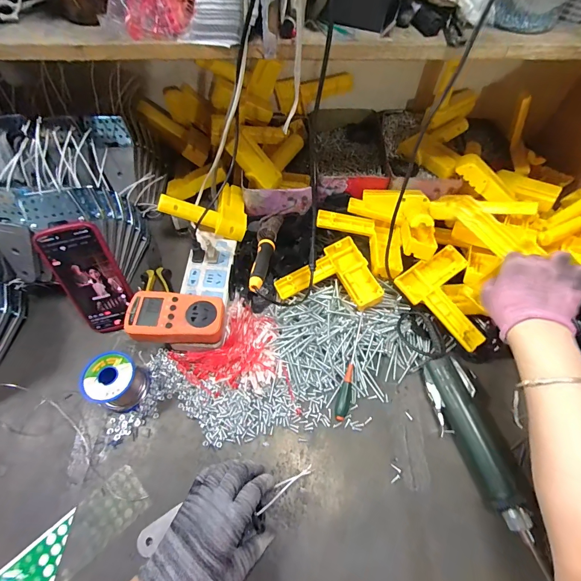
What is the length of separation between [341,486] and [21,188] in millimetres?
579

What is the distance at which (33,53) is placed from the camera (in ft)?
1.231

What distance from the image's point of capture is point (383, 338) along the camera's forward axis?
19.78 inches

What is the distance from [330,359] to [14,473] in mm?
445

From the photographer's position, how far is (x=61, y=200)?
0.428 meters

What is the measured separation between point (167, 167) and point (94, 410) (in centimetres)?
45.9

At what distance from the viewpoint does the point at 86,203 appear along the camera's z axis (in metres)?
0.464

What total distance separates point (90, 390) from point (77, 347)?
0.136 metres

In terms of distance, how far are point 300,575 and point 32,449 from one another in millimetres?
380

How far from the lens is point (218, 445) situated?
43.8 cm

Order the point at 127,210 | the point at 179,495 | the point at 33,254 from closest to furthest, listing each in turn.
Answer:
the point at 179,495
the point at 33,254
the point at 127,210

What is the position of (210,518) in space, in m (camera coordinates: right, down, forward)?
(-0.081, 0.232, 0.334)

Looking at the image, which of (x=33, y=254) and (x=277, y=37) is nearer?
(x=277, y=37)

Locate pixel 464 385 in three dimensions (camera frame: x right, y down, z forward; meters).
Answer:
(0.233, 0.127, 0.441)

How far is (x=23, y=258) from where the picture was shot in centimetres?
47.9

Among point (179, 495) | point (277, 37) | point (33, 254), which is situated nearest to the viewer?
point (277, 37)

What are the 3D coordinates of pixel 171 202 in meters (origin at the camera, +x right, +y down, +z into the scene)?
(-0.194, -0.143, 0.533)

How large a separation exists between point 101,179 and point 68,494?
1.456 feet

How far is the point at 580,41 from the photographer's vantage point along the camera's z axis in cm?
38.1

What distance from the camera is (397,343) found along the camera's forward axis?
0.505 m

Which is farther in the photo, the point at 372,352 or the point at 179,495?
the point at 372,352

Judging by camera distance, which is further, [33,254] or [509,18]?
[33,254]

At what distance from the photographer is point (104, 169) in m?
0.527
